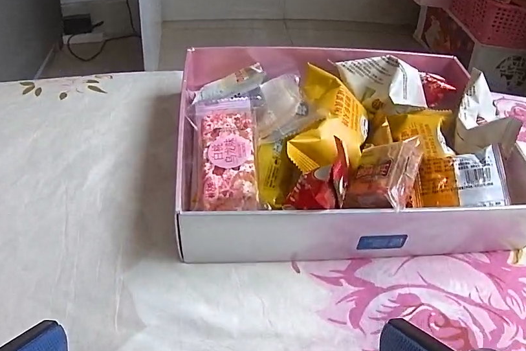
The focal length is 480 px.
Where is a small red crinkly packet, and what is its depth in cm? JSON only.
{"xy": [223, 158], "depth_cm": 30.0}
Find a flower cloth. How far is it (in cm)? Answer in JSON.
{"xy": [32, 207], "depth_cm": 33.3}
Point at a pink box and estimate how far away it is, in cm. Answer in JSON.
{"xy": [341, 234], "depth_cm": 28.3}
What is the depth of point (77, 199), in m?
0.338
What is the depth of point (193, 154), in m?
0.335
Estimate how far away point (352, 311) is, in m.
0.279
